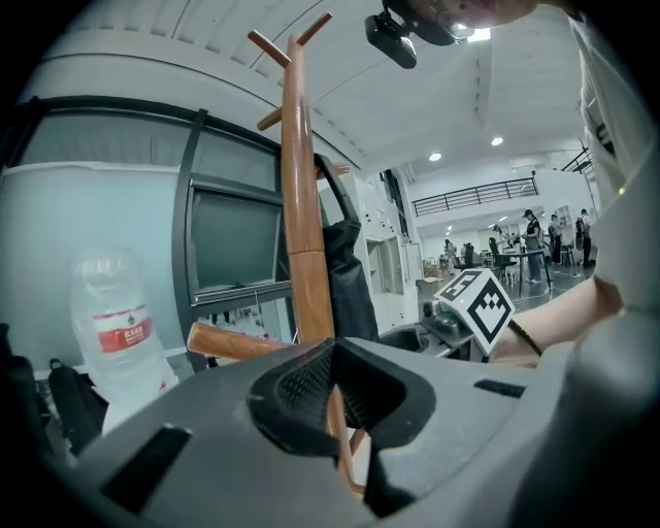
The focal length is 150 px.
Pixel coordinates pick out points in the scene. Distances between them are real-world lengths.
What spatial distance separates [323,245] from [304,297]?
46 millimetres

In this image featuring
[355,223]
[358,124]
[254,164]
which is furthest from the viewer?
[358,124]

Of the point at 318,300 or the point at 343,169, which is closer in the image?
the point at 318,300

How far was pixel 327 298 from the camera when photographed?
0.13 meters

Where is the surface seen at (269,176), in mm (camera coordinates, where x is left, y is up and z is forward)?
(671, 934, 1498)

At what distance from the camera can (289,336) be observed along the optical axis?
5.135ft

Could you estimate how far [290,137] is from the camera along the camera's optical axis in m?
0.12

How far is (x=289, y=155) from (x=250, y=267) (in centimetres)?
139.7

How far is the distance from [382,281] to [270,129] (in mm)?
1787

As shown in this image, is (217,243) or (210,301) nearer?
(210,301)

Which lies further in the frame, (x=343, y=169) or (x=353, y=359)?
(x=343, y=169)

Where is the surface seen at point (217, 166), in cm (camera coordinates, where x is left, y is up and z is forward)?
(100.0, 84.4, 105.0)

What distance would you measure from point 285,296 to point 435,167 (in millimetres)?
7684

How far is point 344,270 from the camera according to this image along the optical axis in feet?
0.48

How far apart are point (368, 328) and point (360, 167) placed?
104.94 inches

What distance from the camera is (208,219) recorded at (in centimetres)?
95.8

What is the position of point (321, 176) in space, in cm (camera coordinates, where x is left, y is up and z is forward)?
(1.1, 9.2, 15.4)

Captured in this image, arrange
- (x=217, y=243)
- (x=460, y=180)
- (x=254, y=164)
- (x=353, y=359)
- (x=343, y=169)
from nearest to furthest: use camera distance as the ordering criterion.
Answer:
(x=353, y=359) < (x=343, y=169) < (x=217, y=243) < (x=254, y=164) < (x=460, y=180)

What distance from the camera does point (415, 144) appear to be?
5.884 feet

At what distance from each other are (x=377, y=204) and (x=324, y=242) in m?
1.37

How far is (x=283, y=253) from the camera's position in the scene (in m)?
1.47

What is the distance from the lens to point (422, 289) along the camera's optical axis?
3.75 meters

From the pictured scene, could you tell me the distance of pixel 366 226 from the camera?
106.1 cm
